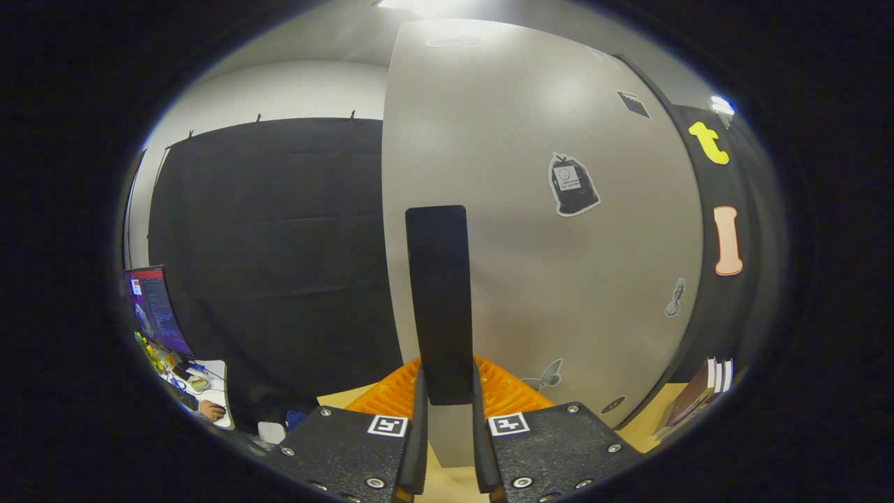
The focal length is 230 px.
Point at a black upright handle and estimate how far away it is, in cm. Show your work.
Pixel: (438, 279)
Edge pixels: (413, 308), (471, 304)
Apparent size = sqrt((471 - 413)**2 + (308 - 304)**2) = 58 px
Real size ~ 3.0 cm
Distance = focal length * real size / apparent size = 230 * 3.0 / 58 = 11.9 cm
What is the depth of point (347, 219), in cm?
92.6
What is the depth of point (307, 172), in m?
0.781
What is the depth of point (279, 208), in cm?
71.5
